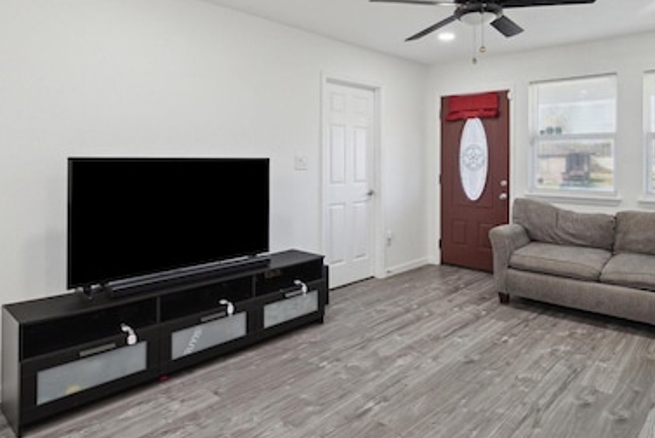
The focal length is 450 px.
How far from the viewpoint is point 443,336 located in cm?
345

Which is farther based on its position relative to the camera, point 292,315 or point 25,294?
point 292,315

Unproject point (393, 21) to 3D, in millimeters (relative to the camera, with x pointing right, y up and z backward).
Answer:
(597, 1753, -3793)

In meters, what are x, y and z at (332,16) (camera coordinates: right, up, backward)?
(0.06, 1.75, -3.77)

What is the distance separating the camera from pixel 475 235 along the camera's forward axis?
5.30 metres

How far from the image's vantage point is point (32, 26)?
2943mm

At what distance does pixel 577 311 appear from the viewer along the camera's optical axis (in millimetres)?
3824

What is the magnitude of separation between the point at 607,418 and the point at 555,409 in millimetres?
257

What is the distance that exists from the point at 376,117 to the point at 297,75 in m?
1.16

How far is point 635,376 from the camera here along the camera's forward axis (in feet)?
8.65

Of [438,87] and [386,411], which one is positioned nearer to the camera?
[386,411]

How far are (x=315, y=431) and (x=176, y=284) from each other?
4.39ft

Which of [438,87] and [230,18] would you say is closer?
[230,18]

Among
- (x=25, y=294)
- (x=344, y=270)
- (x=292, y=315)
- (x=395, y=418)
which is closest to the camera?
(x=395, y=418)

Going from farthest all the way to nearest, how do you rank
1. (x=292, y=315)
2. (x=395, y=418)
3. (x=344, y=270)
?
(x=344, y=270)
(x=292, y=315)
(x=395, y=418)

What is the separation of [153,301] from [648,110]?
176 inches

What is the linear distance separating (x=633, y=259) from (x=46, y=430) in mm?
4111

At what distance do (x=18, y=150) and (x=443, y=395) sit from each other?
2856mm

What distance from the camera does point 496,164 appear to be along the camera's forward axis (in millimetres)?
5010

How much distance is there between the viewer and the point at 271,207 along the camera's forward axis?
4.16 metres

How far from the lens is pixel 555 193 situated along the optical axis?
15.0 feet

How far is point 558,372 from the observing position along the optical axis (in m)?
2.77

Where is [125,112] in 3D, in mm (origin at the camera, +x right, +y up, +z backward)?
(-1343, 759, -3334)
